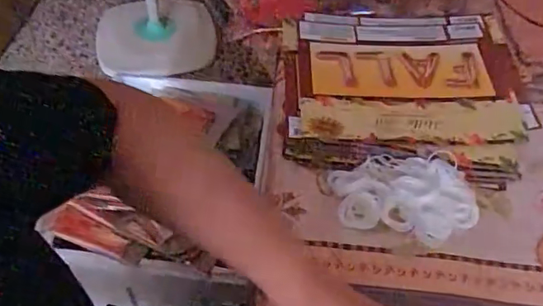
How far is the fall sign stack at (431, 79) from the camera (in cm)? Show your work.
Edges: (286, 87), (519, 87)
True size ≈ 22.7 cm
Apparent size = 519 - 286 = 233 px
Focal length ≈ 500 px
Depth = focal length × true size / apparent size = 500 × 22.7 / 233 = 48.7 cm
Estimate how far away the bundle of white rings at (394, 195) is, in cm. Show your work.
Edges: (337, 210), (479, 207)
True size ≈ 11.8 cm
Apparent size = √((479 - 337)² + (210 - 207)²) = 142 px
Depth = focal length × true size / apparent size = 500 × 11.8 / 142 = 41.5 cm
